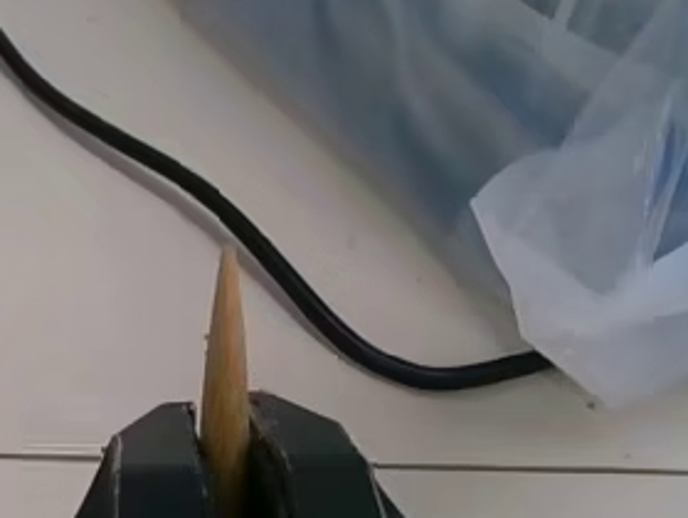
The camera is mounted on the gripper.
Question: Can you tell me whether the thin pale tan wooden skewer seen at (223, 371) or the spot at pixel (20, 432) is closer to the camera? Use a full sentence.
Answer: Between the spot at pixel (20, 432) and the thin pale tan wooden skewer seen at (223, 371), the nearer to the camera turns out to be the thin pale tan wooden skewer seen at (223, 371).

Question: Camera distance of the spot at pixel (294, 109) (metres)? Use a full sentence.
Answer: The spot at pixel (294, 109) appears at a camera distance of 0.337 m.

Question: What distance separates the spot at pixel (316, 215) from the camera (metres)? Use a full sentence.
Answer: In camera coordinates, the spot at pixel (316, 215) has a depth of 0.302 m.

